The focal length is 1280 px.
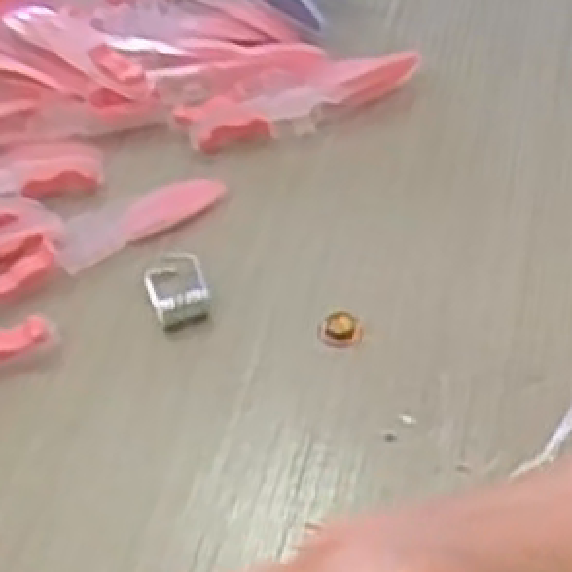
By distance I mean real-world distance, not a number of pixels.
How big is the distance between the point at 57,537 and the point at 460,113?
0.591 ft

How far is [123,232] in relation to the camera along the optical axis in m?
0.375

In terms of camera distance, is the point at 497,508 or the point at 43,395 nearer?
the point at 497,508

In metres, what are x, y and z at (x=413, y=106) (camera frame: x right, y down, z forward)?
(0.040, -0.057, 0.402)

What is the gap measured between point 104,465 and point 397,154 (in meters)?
0.131

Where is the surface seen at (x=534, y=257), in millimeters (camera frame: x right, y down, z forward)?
(70, -8, 355)

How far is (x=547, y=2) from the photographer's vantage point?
43.6 cm

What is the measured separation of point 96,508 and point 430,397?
0.086 metres

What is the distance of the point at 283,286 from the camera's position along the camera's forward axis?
355 millimetres

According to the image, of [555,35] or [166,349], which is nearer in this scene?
[166,349]

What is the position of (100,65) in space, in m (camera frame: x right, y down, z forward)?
(-0.058, -0.070, 0.410)

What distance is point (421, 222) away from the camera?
0.370 meters

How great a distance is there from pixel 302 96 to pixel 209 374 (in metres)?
0.102

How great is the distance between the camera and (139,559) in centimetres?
30.9

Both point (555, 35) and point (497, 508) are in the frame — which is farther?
point (555, 35)

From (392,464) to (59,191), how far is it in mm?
139

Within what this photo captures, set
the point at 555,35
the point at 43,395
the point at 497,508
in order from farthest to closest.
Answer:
1. the point at 555,35
2. the point at 43,395
3. the point at 497,508

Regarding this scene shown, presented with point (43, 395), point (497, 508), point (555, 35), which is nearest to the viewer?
point (497, 508)

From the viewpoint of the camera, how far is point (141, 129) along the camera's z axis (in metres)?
0.403

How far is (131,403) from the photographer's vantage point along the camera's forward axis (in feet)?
1.120

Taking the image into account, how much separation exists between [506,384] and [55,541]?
0.116 metres

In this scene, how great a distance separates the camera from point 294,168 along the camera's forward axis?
15.36 inches

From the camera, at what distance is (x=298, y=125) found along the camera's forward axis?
396mm
